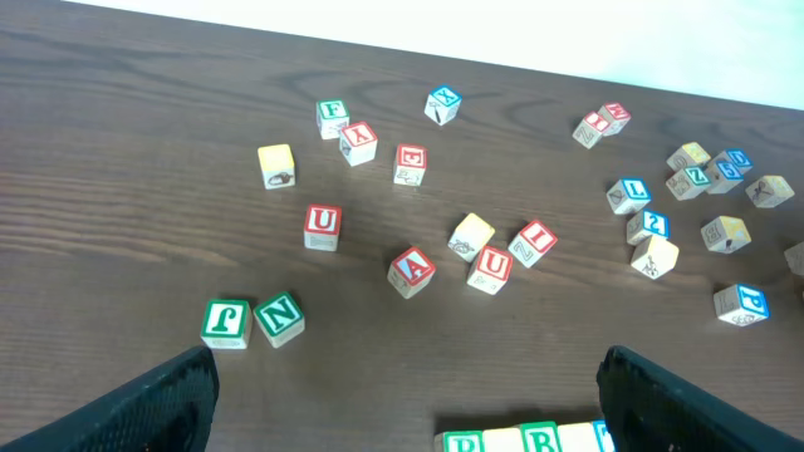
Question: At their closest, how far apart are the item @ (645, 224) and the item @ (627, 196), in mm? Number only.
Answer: 14

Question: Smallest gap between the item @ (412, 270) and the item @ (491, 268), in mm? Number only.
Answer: 37

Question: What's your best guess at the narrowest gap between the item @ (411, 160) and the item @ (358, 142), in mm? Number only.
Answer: 22

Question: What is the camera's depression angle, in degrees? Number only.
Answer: 57

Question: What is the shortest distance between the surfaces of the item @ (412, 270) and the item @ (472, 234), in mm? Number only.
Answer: 43

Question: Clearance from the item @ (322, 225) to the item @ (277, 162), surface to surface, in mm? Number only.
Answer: 46

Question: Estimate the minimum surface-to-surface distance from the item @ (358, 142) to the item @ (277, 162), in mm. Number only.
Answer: 57

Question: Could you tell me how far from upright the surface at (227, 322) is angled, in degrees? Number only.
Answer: 89

